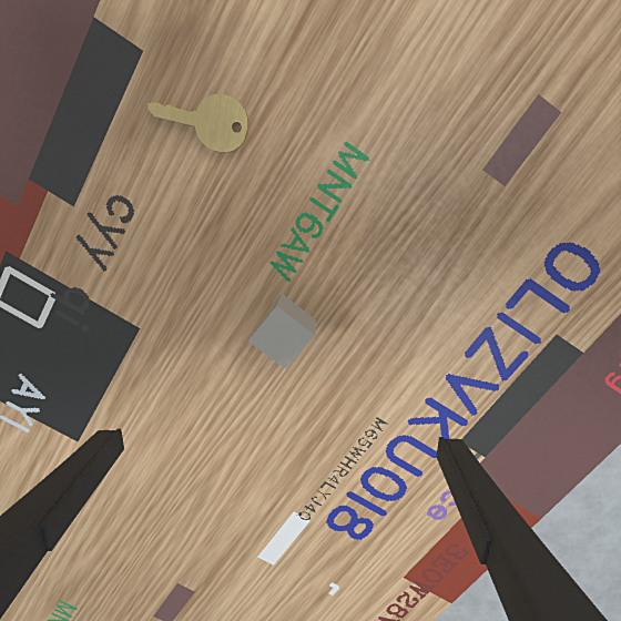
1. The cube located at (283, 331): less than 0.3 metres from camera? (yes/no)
yes
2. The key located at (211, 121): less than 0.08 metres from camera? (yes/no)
no
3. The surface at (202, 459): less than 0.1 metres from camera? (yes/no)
no
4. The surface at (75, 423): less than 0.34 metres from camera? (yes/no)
yes
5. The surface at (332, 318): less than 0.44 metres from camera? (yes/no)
yes
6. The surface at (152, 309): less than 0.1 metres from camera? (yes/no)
no
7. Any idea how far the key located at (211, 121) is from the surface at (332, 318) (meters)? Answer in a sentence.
My estimate is 0.097 metres.
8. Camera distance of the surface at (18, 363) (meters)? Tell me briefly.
0.198 metres from the camera.
